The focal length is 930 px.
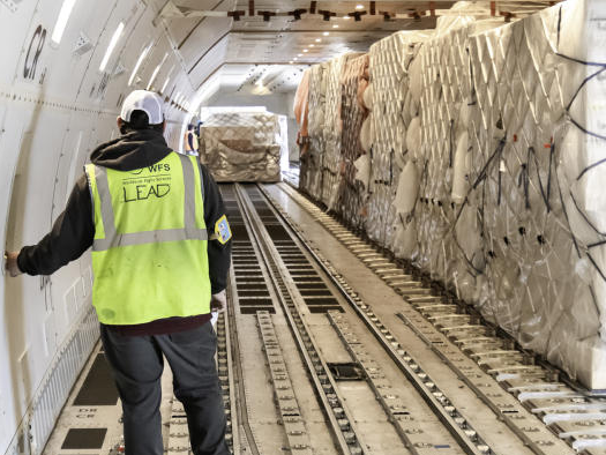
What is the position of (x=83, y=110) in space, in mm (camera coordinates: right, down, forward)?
(-1410, -754, 6123)

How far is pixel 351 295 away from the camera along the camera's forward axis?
9164 mm

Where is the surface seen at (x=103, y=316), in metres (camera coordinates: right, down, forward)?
(-0.83, 0.37, 3.95)

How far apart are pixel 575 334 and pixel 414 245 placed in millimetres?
4327

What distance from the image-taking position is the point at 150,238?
12.8ft

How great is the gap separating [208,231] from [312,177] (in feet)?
50.8

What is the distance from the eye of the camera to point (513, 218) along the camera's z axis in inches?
268

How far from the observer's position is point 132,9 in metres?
6.86

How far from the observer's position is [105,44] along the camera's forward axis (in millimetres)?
6226

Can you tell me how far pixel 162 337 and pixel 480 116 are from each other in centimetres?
425

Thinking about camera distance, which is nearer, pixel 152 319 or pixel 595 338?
pixel 152 319

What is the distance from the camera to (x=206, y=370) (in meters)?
4.12

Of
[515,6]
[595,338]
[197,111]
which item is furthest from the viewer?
[197,111]

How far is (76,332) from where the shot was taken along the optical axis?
638 cm

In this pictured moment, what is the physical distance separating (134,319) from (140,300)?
0.08 metres

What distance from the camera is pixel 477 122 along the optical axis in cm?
756

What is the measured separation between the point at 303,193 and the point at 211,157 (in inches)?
174

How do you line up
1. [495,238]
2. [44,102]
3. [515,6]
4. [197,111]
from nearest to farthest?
[44,102]
[495,238]
[515,6]
[197,111]

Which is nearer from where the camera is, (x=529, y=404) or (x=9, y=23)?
(x=9, y=23)

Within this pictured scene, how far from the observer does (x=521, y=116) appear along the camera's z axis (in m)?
6.51

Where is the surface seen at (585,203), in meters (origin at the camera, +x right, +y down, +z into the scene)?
(1.68, -0.14, 5.44)

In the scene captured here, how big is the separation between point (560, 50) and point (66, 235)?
132 inches

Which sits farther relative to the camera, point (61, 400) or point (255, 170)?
point (255, 170)
